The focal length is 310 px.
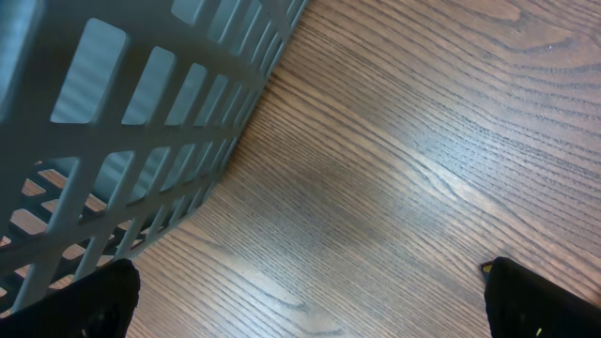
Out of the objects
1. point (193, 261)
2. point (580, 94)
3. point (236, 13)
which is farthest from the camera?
point (193, 261)

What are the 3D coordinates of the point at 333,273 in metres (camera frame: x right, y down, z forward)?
(0.028, 0.088, 0.259)

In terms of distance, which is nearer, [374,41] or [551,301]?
[551,301]

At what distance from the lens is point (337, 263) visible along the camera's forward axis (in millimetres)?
258

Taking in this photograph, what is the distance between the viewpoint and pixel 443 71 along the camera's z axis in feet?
0.752

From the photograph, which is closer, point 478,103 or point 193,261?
point 478,103

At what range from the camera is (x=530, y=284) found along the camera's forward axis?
76 mm

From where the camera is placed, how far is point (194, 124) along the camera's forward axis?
0.138 m

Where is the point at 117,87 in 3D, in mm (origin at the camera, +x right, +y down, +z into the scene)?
(-50, -22, 82)

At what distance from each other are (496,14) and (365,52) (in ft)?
0.313

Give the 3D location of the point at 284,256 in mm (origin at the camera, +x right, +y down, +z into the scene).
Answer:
(-15, 75, 266)

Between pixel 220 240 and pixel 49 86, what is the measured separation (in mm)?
227

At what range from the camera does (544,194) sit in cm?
22.4

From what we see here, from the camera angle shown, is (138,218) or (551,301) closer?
(551,301)

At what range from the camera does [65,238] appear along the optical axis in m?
0.097

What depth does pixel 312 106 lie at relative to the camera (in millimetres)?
250

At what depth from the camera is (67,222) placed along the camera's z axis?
0.094 m

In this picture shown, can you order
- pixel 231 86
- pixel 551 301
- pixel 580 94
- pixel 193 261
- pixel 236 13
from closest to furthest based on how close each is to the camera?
1. pixel 551 301
2. pixel 236 13
3. pixel 231 86
4. pixel 580 94
5. pixel 193 261

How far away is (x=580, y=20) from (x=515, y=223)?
0.150 metres

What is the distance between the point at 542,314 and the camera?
2.83 inches

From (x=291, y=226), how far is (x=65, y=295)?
0.199 m

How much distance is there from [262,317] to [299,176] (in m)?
0.134

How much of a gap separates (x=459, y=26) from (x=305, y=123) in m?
0.136
